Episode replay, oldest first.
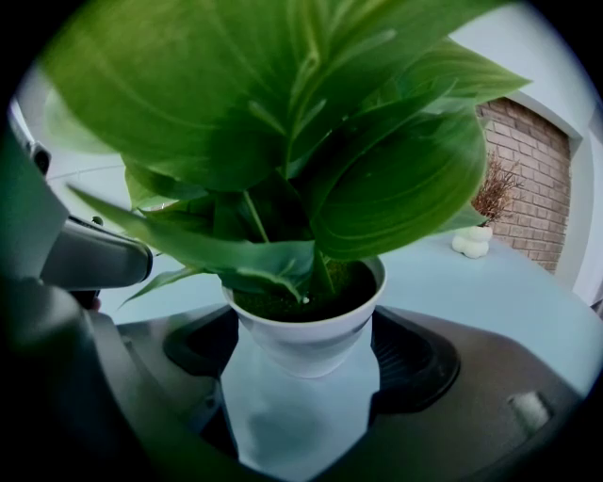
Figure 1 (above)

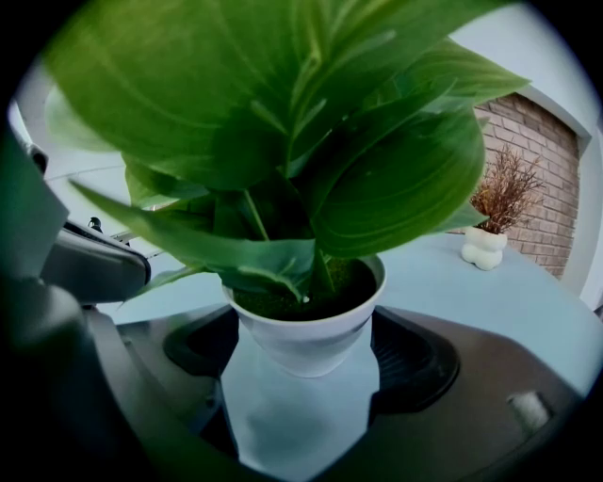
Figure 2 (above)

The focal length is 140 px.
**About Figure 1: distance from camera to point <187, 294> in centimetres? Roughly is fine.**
roughly 20 cm

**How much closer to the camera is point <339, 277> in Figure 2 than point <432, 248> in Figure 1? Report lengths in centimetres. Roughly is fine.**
21 cm

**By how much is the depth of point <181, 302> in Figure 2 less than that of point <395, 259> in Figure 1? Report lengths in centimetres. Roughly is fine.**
10 cm

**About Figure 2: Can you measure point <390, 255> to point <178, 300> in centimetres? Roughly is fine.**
roughly 43 cm

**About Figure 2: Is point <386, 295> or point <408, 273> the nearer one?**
point <386, 295>

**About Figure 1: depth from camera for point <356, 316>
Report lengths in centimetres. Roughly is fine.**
roughly 5 cm

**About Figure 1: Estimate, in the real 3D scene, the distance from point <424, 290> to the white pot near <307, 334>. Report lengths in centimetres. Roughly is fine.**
roughly 22 cm

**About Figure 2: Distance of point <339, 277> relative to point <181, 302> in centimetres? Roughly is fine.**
roughly 25 cm

